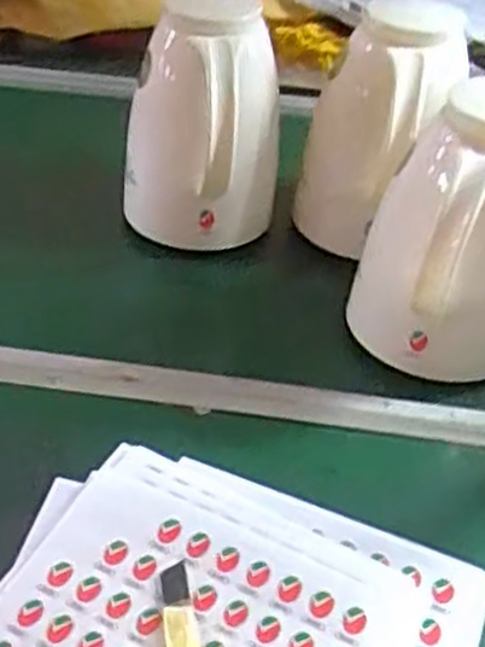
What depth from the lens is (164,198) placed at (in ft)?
2.570

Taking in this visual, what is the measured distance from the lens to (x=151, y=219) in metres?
0.792

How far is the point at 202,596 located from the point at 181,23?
464 mm

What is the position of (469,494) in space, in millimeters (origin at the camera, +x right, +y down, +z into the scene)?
(162, 124, 638)

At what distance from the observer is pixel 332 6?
1.063m

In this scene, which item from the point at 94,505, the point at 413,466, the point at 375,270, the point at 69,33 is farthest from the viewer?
the point at 69,33

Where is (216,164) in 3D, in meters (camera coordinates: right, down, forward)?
(-0.024, -0.134, 0.764)

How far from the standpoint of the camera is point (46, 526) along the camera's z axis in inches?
22.30

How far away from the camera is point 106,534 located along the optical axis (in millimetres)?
564

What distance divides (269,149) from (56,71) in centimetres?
31.4

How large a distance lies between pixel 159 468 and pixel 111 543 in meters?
0.076

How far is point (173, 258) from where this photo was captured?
0.816 m

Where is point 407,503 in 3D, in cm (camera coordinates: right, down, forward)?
(11.6, 12.9, 62.7)

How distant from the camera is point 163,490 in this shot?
0.599m

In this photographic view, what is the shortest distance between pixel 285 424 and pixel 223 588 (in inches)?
6.10

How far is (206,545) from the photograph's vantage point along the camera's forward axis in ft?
1.860

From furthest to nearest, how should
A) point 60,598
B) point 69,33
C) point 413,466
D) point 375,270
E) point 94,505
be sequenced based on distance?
point 69,33, point 375,270, point 413,466, point 94,505, point 60,598

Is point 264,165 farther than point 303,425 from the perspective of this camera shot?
Yes

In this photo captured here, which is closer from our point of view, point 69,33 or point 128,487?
point 128,487

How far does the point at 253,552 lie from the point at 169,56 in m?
0.425

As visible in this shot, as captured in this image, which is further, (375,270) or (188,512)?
(375,270)

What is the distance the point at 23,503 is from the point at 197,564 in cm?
12.7

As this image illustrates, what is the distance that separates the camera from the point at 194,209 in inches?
30.77
